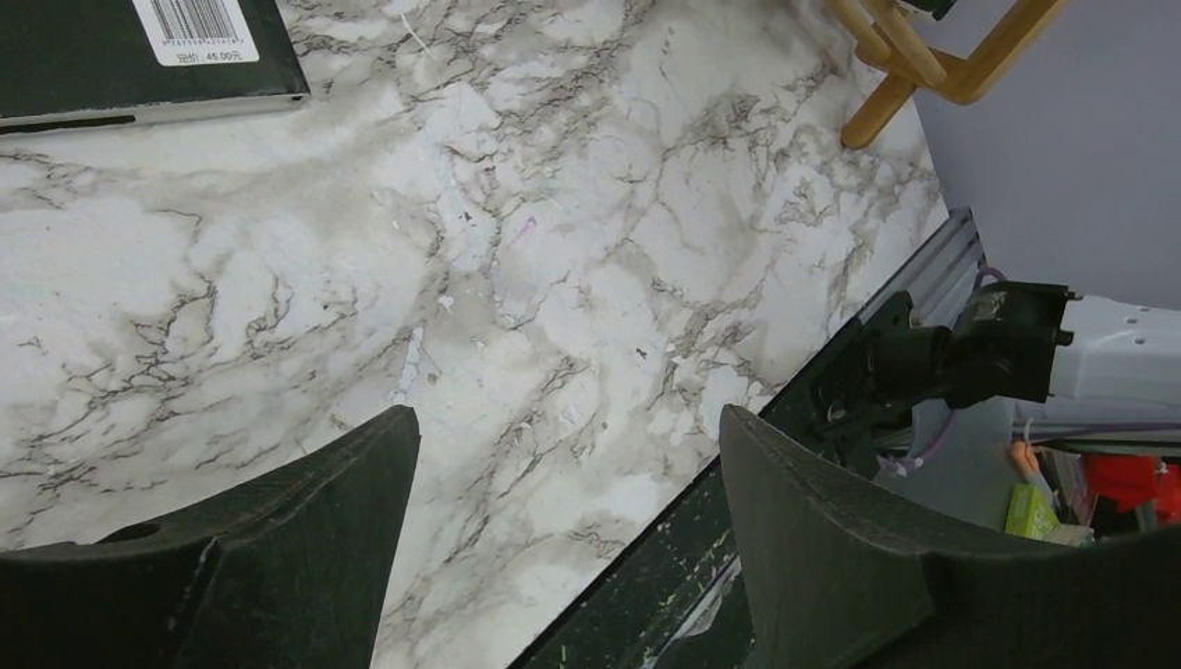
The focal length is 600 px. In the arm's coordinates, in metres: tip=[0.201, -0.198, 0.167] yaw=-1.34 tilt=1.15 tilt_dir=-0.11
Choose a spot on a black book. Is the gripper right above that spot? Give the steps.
Black book: pixel (109, 62)
Spot straight below the gripper: (366, 428)
Gap right in the image ≈ -0.104 m
Gap up in the image ≈ 0.124 m
Image right, in the arm's axes = (cos(yaw), sin(yaw)) = (cos(-1.34), sin(-1.34)) = (0.229, -0.973)
Image up, in the arm's axes = (-sin(yaw), cos(yaw)) = (0.973, 0.229)
Move = gap right * image right + gap up * image up = -0.104 * (0.229, -0.973) + 0.124 * (0.973, 0.229) = (0.097, 0.130) m
Goal = tip + move = (0.201, -0.198) + (0.097, 0.130) = (0.298, -0.068) m
Length of the move = sqrt(0.097^2 + 0.130^2) = 0.162 m
Lined up (within 0.02 m)? 0.162 >= 0.02, so no
